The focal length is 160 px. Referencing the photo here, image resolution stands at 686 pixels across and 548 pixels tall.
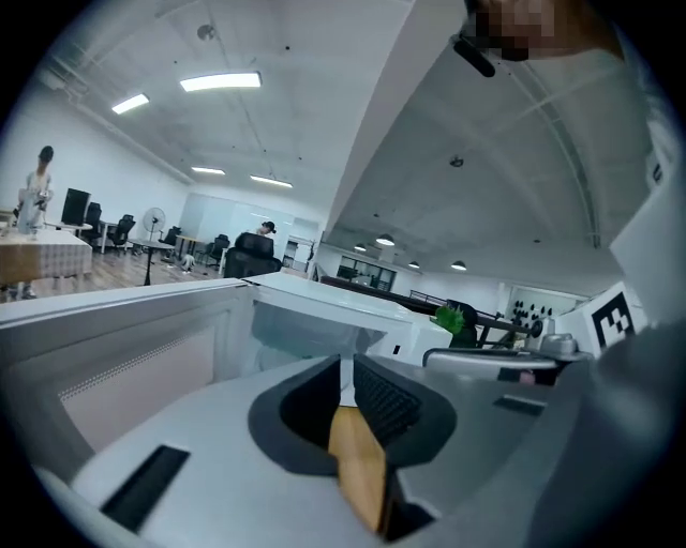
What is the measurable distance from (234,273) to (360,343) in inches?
48.71

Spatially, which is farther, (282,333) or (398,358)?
(282,333)

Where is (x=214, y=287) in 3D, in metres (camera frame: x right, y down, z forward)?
(-0.160, 0.016, 0.170)

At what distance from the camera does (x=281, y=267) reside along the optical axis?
1413 mm

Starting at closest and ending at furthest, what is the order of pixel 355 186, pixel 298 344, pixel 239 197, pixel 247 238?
pixel 298 344, pixel 247 238, pixel 355 186, pixel 239 197

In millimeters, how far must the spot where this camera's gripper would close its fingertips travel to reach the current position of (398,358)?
252

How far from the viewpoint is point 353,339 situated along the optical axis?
0.517 meters

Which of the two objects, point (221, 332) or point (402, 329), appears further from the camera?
point (402, 329)

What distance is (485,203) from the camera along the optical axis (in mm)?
2069

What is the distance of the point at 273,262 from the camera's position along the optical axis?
1.354 m

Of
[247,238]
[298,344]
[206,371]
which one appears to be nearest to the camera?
[206,371]

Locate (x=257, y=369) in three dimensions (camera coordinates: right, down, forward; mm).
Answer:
(-192, 213, 308)

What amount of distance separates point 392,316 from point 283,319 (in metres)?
0.370

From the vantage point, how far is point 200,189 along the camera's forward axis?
3.459m

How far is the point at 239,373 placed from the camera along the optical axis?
0.879ft

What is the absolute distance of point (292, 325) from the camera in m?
0.523

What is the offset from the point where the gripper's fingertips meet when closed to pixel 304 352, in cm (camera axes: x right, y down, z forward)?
(-12.3, 17.7, 33.5)

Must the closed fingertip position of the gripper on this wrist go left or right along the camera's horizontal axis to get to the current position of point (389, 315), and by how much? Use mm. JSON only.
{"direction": "right", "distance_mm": 83}

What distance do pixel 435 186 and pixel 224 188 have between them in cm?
521.9

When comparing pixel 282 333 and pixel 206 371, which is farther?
pixel 282 333

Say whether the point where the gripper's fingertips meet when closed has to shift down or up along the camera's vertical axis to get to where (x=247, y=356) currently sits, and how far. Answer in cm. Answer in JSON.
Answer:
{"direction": "down", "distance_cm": 13.2}

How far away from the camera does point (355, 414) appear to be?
0.303 meters

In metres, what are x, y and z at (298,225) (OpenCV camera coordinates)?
(-1.357, -1.486, 4.645)

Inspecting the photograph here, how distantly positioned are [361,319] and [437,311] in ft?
1.546

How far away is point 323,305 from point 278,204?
15.663 feet

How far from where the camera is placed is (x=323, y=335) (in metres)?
0.536

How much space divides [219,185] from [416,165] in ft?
16.516
